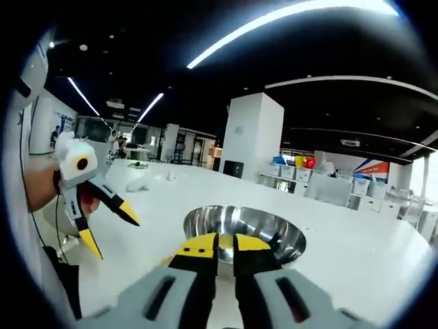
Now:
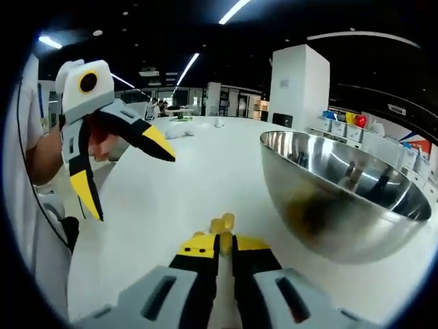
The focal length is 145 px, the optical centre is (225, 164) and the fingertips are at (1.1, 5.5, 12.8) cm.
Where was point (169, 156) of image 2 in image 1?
[136, 223]
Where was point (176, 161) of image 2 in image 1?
[140, 225]
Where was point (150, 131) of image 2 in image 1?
[124, 205]
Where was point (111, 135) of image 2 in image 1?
[95, 199]
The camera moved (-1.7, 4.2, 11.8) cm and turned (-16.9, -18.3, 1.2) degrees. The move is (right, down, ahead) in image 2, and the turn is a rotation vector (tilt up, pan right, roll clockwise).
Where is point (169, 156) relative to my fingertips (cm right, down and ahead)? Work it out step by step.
Same point in image 1: (136, 223)
Lens distortion: too large to triangulate
Depth ≈ 14.7 cm
Right of the camera ≈ -6.0 cm
Down from the camera ≈ -0.9 cm
Offset = (right, down, depth) - fingertips = (-6.0, -0.9, 14.7) - (1.1, 5.5, 12.8) = (-7.1, -6.4, 1.9) cm
Is that point where the fingertips would close? no
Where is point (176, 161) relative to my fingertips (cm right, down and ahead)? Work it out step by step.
Same point in image 1: (140, 225)
Lens distortion: too large to triangulate
Depth ≈ 28.9 cm
Right of the camera ≈ -10.1 cm
Down from the camera ≈ -0.7 cm
Offset = (right, down, depth) - fingertips = (-10.1, -0.7, 28.9) - (1.1, 5.5, 12.8) = (-11.2, -6.2, 16.1) cm
Is that point where the fingertips would close? no
